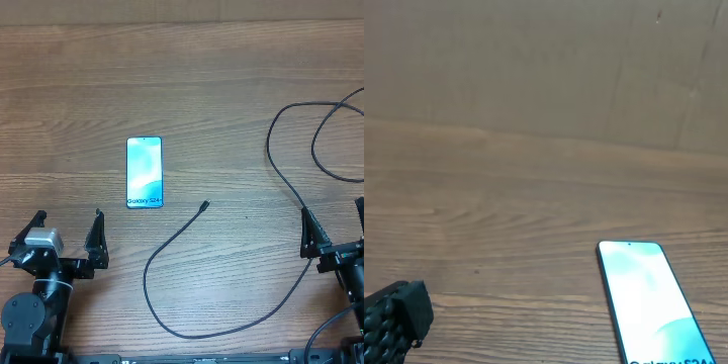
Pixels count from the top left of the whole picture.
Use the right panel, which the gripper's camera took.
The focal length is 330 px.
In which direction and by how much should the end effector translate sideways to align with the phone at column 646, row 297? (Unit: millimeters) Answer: right: 65 mm
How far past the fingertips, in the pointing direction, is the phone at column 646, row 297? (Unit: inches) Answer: 6.2 in
